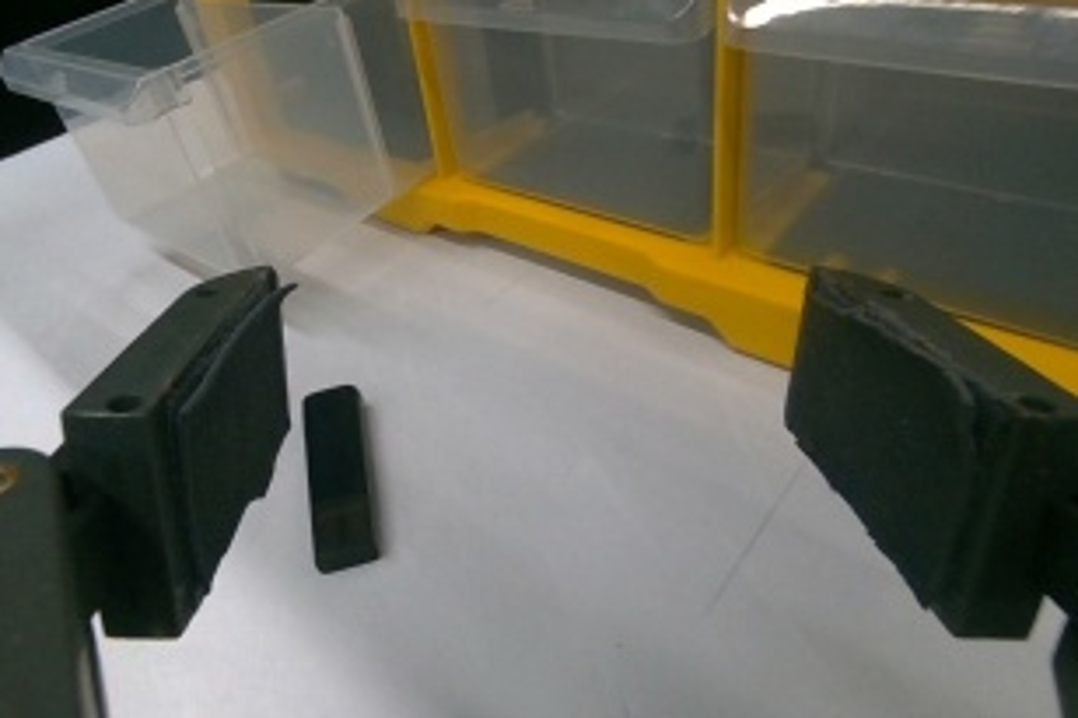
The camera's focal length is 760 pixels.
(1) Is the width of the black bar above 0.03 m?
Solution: no
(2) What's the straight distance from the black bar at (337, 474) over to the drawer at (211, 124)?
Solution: 0.113 m
